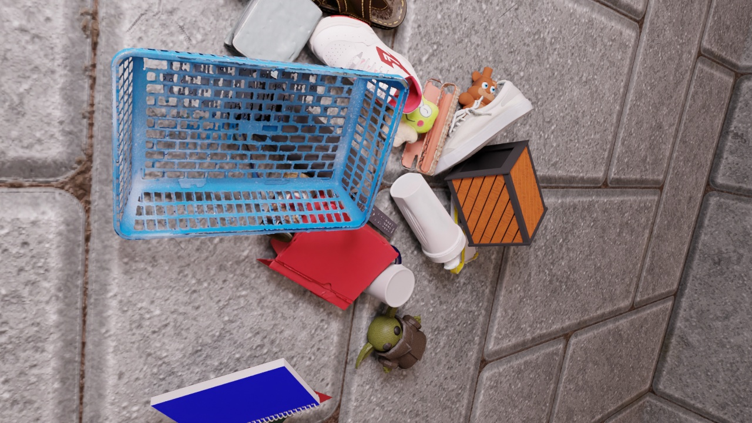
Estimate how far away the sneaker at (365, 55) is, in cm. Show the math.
Edge pixels: (316, 26), (422, 93)
True size across the view ≈ 20.7 cm
Apparent size = √((422 − 316)² + (93 − 26)²) = 125 px
Focal length ≈ 540 px
Depth = focal length × true size / apparent size = 540 × 20.7 / 125 = 89.4 cm
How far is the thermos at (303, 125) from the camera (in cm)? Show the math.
Edge pixels: (229, 104), (379, 104)
True size across the view ≈ 23.9 cm
Apparent size = 379 − 229 = 150 px
Depth = focal length × true size / apparent size = 540 × 23.9 / 150 = 86.0 cm
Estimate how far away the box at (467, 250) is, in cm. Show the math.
Edge pixels: (451, 196), (450, 272)
True size across the view ≈ 17.6 cm
Apparent size = √((451 − 450)² + (272 − 196)²) = 76 px
Depth = focal length × true size / apparent size = 540 × 17.6 / 76 = 125.1 cm
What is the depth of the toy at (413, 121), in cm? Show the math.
Edge pixels: (393, 143), (437, 106)
True size across the view ≈ 11.0 cm
Apparent size = √((437 − 393)² + (143 − 106)²) = 57 px
Depth = focal length × true size / apparent size = 540 × 11.0 / 57 = 104.2 cm
